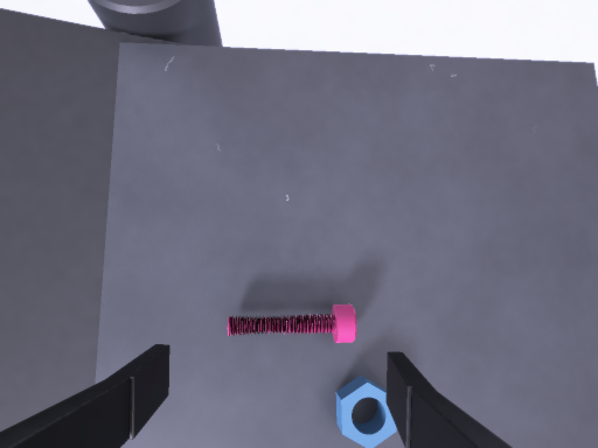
<question>Is it the case that the surface at x=534, y=211 is closer to the camera than the bolt @ x=332, y=322?</question>
<answer>no</answer>
<question>the depth at the nut @ x=371, y=427? No need to be exact.</question>
<answer>around 0.22 m</answer>
<question>Give me the depth of the surface at x=41, y=216. No need to be exact.</question>
<answer>around 0.23 m</answer>
<question>So is the surface at x=470, y=170 further from the camera than 0.5 m, would you say?</question>
<answer>no</answer>
